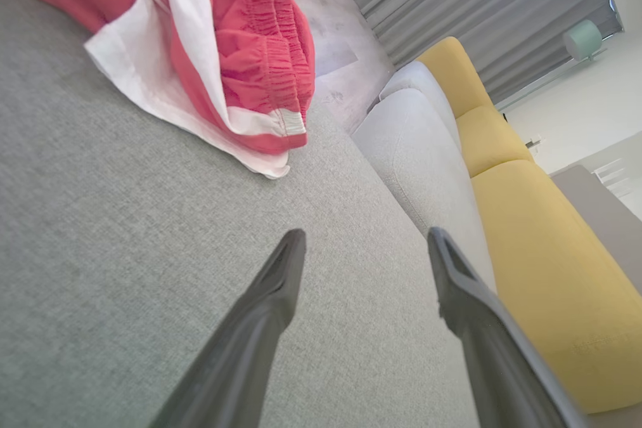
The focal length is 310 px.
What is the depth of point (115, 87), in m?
0.157
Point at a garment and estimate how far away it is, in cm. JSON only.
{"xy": [228, 37], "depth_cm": 19.0}
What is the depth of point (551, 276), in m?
0.903
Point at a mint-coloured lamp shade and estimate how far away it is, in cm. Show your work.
Position in the image: (583, 37)
Edges: (574, 26), (592, 53)
Apparent size = sqrt((592 - 574)^2 + (53 - 26)^2) = 32 px
Actual size: about 27.7 cm
Distance = focal length * actual size / apparent size = 310 * 27.7 / 32 = 268.3 cm
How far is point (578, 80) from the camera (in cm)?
260.4
